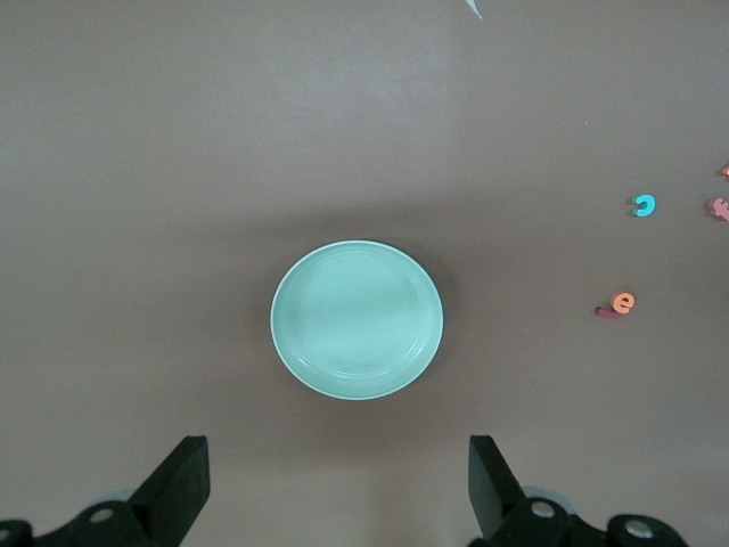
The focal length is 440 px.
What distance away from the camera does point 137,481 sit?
0.59 m

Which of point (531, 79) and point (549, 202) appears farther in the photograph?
point (549, 202)

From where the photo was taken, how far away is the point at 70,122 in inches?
18.07

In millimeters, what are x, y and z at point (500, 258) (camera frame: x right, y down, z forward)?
(155, -24, 515)

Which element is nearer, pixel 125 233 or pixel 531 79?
pixel 531 79

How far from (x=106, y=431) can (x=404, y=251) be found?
449 mm

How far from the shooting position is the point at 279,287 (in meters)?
0.49

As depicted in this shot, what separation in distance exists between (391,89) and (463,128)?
0.09 m

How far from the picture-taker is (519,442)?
1.937ft

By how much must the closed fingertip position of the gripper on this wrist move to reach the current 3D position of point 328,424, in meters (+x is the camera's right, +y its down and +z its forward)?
(-0.041, 0.128, 0.409)

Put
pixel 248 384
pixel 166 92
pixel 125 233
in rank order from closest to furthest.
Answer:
1. pixel 166 92
2. pixel 125 233
3. pixel 248 384

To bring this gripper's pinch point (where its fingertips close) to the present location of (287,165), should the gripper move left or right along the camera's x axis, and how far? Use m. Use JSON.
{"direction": "left", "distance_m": 0.077}

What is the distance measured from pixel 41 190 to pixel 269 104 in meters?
0.27

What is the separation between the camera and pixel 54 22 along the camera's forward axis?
0.43 meters

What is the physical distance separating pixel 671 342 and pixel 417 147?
0.41 metres

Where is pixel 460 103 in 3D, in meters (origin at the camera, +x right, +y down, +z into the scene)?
(0.098, -0.186, 0.465)

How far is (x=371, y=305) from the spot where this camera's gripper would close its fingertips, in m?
0.36

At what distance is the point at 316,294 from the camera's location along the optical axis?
51.4 centimetres

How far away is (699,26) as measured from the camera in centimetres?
45.0

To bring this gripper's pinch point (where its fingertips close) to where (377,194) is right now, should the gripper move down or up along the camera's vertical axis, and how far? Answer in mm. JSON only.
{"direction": "up", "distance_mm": 156}

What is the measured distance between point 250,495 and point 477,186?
0.50m

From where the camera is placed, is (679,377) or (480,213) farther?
(679,377)

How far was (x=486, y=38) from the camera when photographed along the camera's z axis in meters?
0.45

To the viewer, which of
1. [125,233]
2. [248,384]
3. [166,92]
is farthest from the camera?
[248,384]

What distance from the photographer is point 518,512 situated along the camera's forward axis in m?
0.11

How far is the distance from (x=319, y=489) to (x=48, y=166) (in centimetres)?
51.2

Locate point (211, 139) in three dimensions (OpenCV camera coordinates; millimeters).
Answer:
(-167, -148, 468)
